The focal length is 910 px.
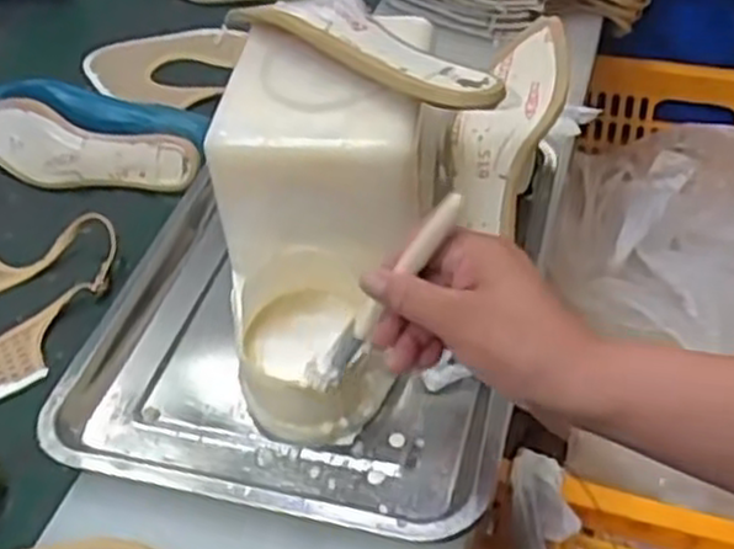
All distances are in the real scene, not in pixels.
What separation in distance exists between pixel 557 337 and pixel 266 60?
26.7cm

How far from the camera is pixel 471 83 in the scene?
0.528 m

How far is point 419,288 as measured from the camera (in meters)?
0.482

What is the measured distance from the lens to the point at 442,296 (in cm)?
47.4

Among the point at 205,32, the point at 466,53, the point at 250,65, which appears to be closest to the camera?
the point at 250,65

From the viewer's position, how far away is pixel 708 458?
1.451ft

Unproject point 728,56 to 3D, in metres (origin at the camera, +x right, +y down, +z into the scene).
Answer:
(0.432, -0.262, 1.096)

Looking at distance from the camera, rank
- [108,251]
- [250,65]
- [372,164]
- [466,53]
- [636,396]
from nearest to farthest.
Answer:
[636,396]
[372,164]
[250,65]
[108,251]
[466,53]

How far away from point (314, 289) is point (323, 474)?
0.397 ft

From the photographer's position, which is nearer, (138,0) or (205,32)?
(205,32)

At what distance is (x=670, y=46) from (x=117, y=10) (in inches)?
28.39

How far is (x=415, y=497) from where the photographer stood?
555 mm

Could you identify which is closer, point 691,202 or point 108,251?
point 108,251

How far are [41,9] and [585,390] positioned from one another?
41.36 inches

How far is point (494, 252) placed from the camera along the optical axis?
48.0cm

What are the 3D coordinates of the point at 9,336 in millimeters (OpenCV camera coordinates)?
(-292, 51, 733)

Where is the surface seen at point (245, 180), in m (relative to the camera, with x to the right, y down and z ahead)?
(-0.077, -0.059, 0.568)

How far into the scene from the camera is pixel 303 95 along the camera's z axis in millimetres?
566

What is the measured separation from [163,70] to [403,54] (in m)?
0.576

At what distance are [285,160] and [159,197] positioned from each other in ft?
1.177

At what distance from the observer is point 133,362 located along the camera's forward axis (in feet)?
2.124

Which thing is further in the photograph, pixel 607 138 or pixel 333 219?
pixel 607 138

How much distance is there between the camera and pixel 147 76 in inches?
41.45
